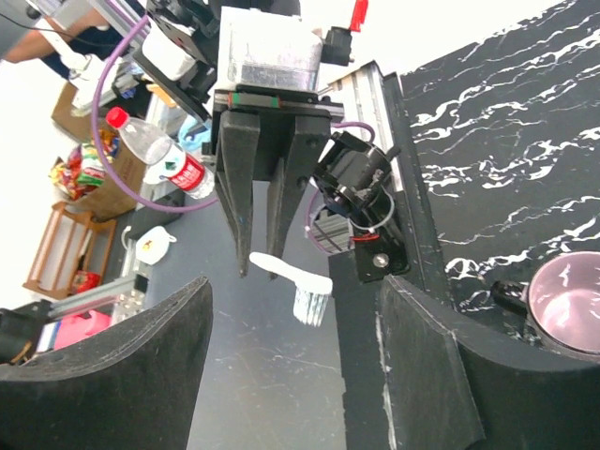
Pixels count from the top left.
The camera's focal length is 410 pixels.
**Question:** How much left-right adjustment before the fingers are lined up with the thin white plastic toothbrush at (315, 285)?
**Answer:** Right: 0.5 inches

